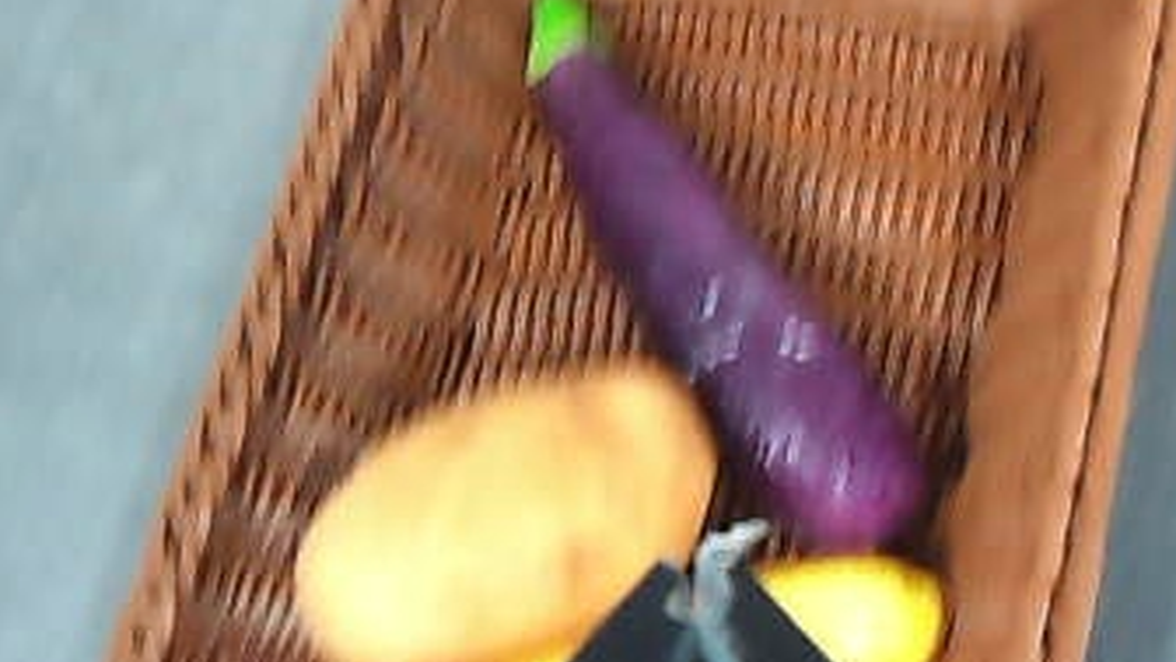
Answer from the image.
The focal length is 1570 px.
- If I want a cropped picture showing the tan potato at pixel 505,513 without the purple eggplant, should I cut from the right or left side?
A) right B) left
- A
- A vertical partition drawn in the image halfway between the purple eggplant and the tan potato splits the picture in two. Which part holds the tan potato: left or right?
A) left B) right
- A
- Is the brown wicker basket at pixel 911,5's pixel x-coordinate greater than half the image width?
A) yes B) no
- A
